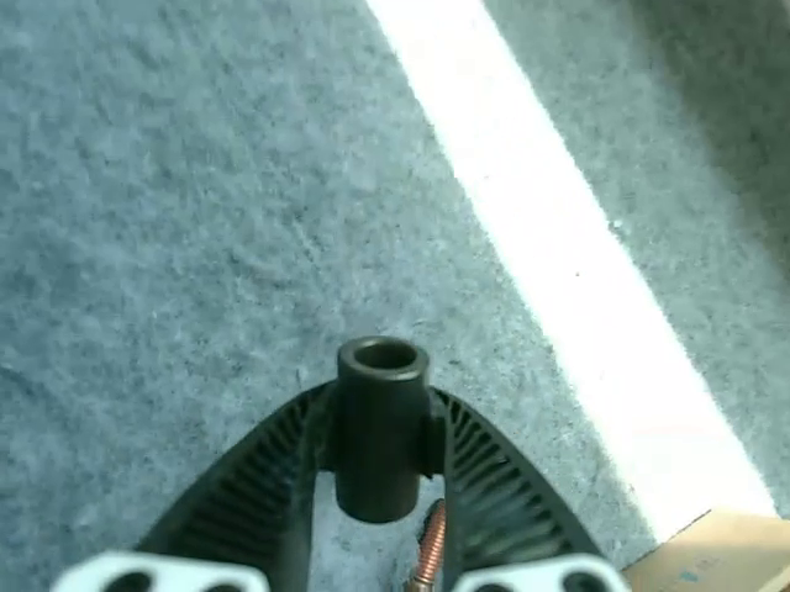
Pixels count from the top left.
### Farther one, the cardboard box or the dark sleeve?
cardboard box

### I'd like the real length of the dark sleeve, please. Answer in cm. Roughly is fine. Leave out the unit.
4

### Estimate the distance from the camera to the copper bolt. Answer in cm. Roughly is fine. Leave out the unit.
20

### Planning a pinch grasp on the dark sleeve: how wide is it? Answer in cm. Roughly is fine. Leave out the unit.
2

